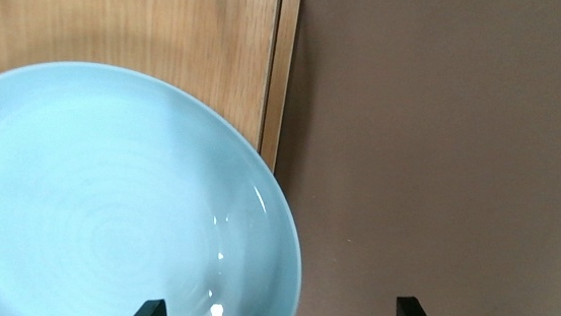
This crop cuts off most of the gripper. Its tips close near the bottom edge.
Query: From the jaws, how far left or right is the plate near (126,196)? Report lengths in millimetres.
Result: Left by 78 mm
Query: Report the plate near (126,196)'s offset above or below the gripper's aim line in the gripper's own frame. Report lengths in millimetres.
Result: Up by 39 mm
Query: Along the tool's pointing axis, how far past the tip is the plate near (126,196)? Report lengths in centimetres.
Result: About 3.3 cm
